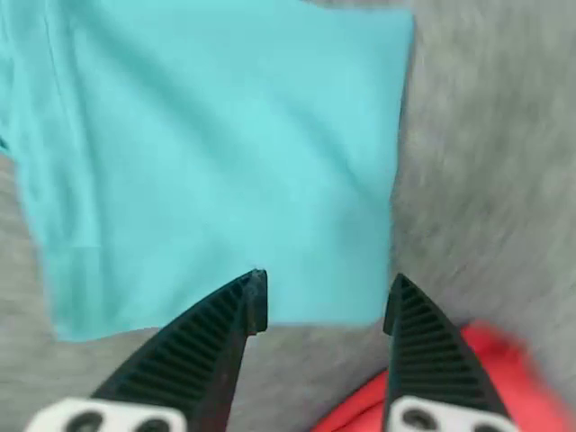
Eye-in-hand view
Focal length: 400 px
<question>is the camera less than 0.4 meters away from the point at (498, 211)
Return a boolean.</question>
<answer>True</answer>
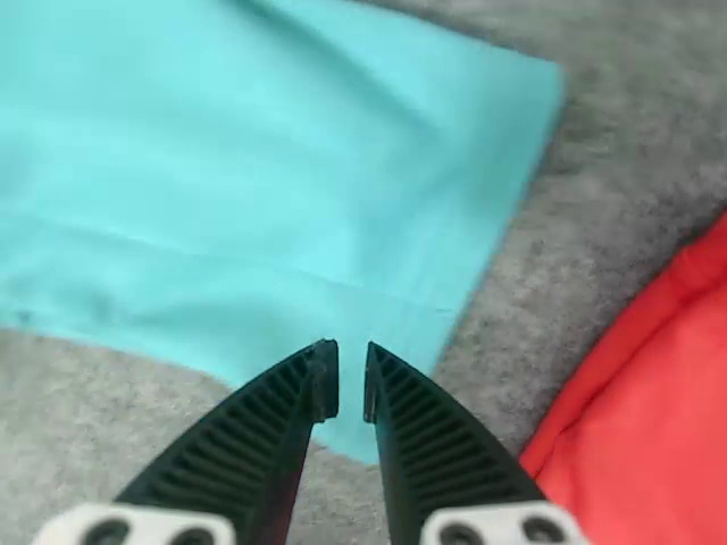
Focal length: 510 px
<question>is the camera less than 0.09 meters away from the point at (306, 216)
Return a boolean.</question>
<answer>False</answer>
